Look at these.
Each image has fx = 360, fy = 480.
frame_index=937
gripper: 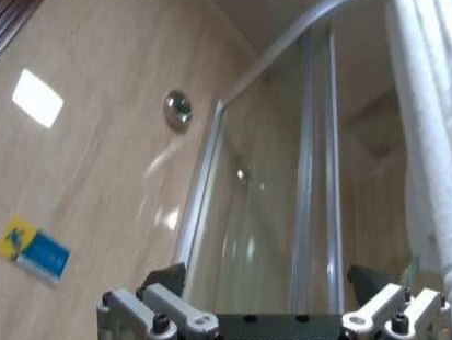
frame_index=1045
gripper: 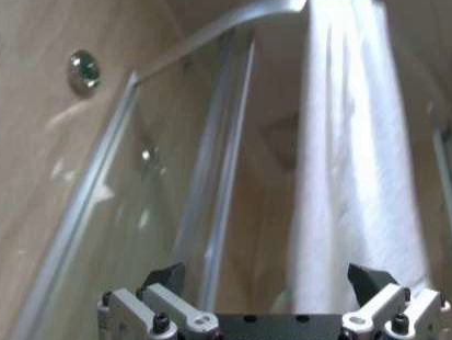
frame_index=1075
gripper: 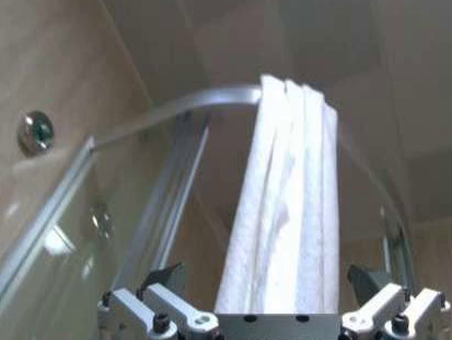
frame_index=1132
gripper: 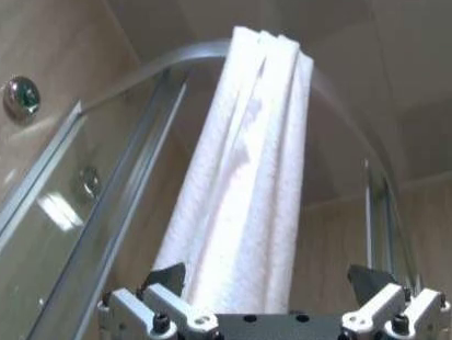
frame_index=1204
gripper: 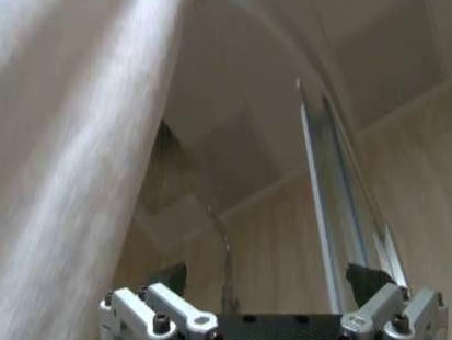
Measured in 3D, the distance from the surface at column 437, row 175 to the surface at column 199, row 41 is 0.745 m.
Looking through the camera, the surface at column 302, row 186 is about 1.263 m away.
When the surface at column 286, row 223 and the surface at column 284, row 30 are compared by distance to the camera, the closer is the surface at column 284, row 30.
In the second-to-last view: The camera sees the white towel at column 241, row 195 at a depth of 0.544 m.
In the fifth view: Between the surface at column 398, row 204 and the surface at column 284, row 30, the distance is 0.559 m.
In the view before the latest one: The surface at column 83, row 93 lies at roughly 1.216 m from the camera.
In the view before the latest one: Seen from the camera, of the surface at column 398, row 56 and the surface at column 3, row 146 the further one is the surface at column 398, row 56.
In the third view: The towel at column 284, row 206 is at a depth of 0.617 m.
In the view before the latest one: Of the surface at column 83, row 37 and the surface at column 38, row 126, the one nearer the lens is the surface at column 38, row 126.
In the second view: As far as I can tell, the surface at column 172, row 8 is 1.365 m from the camera.
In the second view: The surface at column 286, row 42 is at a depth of 0.949 m.
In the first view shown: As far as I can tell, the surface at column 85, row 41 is 0.952 m from the camera.
